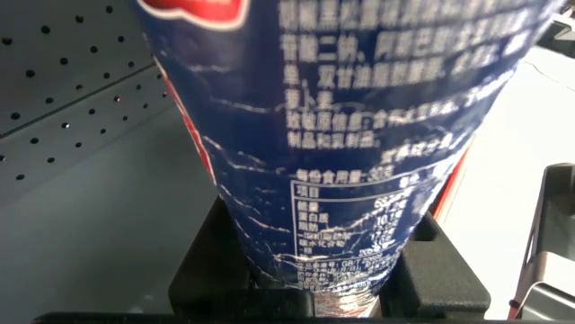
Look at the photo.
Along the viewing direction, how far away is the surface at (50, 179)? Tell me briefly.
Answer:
About 26.8 cm from the camera.
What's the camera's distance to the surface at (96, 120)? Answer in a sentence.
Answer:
The surface at (96, 120) sits about 27.6 cm away.
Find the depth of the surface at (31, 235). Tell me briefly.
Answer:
25.9 cm.
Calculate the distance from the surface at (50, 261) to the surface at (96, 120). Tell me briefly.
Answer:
approx 13.3 cm
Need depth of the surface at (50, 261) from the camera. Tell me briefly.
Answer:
26.3 cm.
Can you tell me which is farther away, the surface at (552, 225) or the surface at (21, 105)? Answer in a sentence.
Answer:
The surface at (552, 225) is further away.
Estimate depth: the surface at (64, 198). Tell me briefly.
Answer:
About 27.3 cm from the camera.
